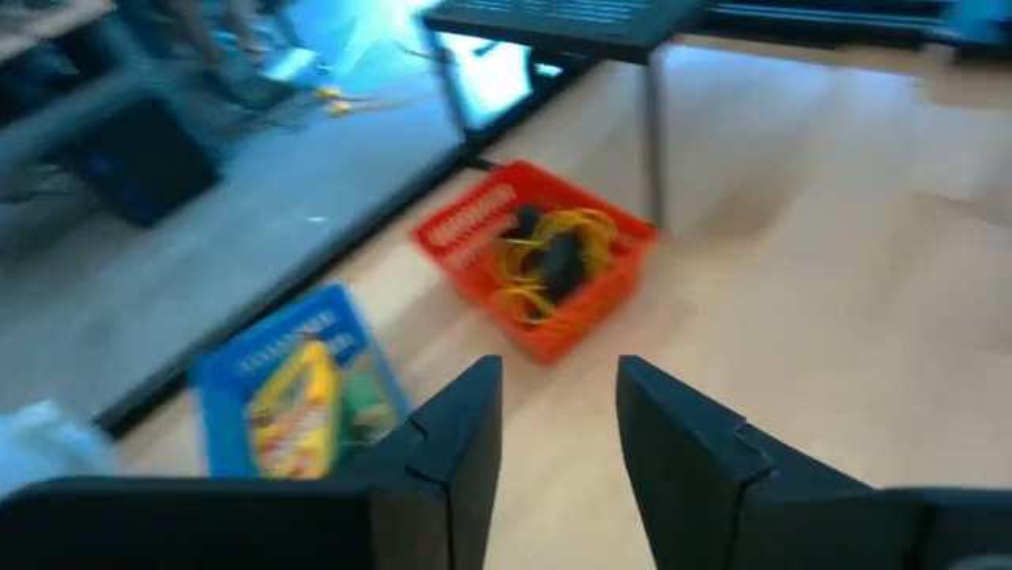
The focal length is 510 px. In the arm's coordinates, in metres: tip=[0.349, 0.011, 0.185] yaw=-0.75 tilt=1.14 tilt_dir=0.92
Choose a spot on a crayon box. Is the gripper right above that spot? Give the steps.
Crayon box: pixel (301, 388)
Where the gripper would land: below the image
Error right in the image ≈ -0.188 m
Error up in the image ≈ 0.128 m
Image right, in the arm's axes = (cos(yaw), sin(yaw)) = (cos(-0.75), sin(-0.75)) = (0.732, -0.682)
Image up, in the arm's axes = (-sin(yaw), cos(yaw)) = (0.682, 0.732)
Move = error right · image right + error up · image up = -0.188 · (0.732, -0.682) + 0.128 · (0.682, 0.732) = (-0.050, 0.222) m
Target = tip + move = (0.349, 0.011) + (-0.050, 0.222) = (0.299, 0.233) m
Length of the move = √((-0.050)² + 0.222²) = 0.228 m
Lined up (within 0.02 m)? 0.228 ≥ 0.02, so no
